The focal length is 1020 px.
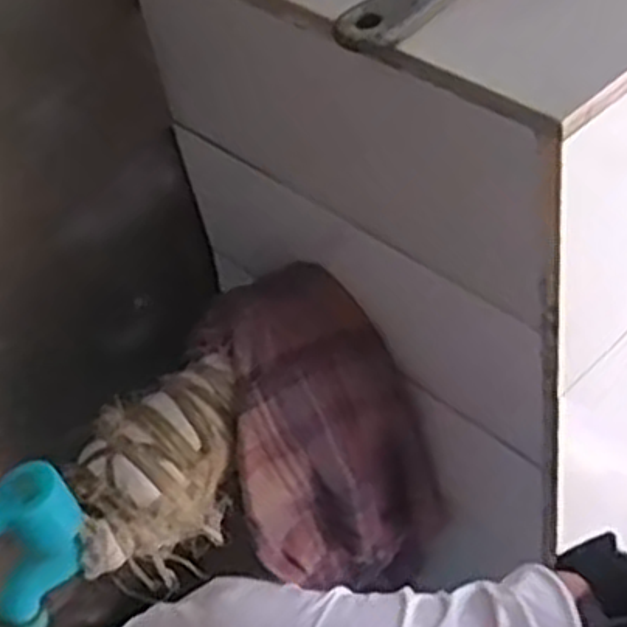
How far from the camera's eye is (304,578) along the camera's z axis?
22.99 inches

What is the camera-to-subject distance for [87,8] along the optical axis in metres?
0.518

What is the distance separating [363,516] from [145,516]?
0.424 ft

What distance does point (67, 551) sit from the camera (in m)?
0.491

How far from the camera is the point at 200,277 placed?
0.665 m

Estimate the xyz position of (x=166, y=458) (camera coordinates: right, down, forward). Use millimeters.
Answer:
(-69, 67, 505)

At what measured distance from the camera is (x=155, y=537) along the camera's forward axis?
50.5 cm

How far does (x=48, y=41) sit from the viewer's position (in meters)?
0.516

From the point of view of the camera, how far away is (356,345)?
1.762 ft

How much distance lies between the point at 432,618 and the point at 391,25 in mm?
215

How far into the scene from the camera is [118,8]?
526 mm

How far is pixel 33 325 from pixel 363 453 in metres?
0.208

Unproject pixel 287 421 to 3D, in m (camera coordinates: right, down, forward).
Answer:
(-0.012, 0.052, 0.524)

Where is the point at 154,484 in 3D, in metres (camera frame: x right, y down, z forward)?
(-0.074, 0.079, 0.501)

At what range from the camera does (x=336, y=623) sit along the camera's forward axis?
0.958ft
